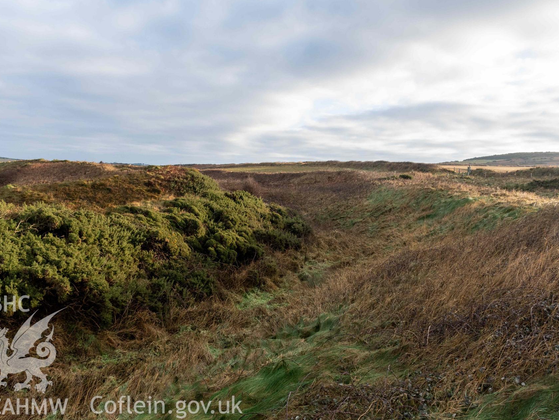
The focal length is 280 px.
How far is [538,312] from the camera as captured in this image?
3.05m

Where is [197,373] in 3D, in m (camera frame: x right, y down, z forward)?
(-1.10, 2.21, 3.87)

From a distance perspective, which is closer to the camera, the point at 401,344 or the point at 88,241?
the point at 401,344

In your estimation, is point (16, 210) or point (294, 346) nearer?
point (294, 346)

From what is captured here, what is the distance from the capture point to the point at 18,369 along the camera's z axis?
12.4 ft

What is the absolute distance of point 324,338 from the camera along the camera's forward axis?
13.6 ft

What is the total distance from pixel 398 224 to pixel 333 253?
4.04 meters

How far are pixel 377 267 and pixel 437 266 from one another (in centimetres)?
133

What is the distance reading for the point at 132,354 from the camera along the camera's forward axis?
455 cm

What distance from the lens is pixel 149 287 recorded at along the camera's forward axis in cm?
578

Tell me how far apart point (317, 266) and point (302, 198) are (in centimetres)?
1267

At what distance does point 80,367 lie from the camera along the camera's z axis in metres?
4.15

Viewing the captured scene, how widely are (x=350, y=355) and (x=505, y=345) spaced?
5.09ft

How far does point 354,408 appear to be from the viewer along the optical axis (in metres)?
2.37

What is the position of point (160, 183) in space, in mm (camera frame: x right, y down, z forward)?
(-5930, -1331, 14345)

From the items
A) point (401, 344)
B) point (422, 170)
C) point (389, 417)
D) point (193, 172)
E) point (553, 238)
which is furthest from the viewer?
point (422, 170)

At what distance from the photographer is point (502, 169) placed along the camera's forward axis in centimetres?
4045

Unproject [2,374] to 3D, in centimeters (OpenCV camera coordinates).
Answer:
(-348, 207, 368)

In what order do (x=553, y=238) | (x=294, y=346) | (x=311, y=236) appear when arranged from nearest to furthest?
(x=294, y=346) → (x=553, y=238) → (x=311, y=236)

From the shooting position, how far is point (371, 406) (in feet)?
7.58

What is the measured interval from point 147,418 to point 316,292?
13.6 feet

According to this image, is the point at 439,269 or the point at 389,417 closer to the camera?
the point at 389,417

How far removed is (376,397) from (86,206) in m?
11.2
